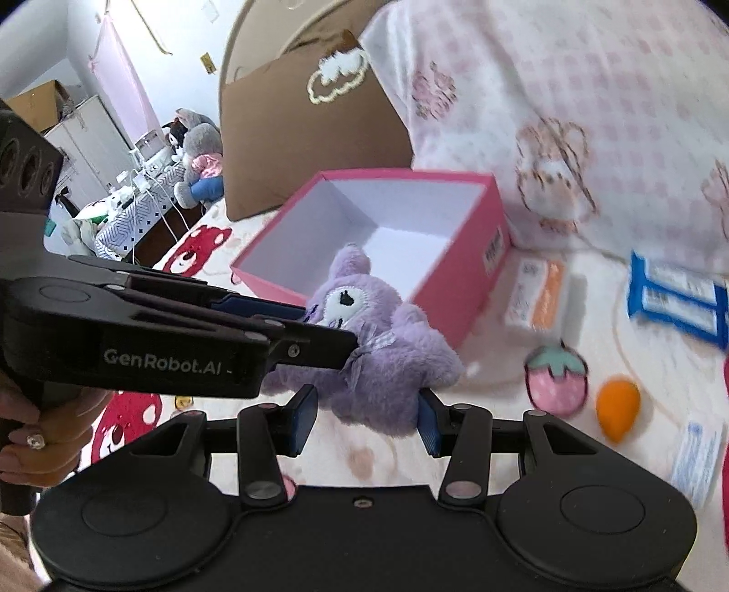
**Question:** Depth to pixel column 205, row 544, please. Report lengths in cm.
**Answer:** Somewhere near 3.9 cm.

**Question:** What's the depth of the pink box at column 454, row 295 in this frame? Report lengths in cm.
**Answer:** Roughly 29.6 cm from the viewpoint.

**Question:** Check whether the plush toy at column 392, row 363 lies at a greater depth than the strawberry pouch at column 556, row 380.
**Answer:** no

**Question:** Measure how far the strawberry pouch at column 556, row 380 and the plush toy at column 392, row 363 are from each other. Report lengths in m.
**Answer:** Somewhere around 0.203 m.

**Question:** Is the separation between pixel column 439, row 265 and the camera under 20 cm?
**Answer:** no

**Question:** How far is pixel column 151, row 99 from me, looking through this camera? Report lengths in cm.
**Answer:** That's 130.4 cm.

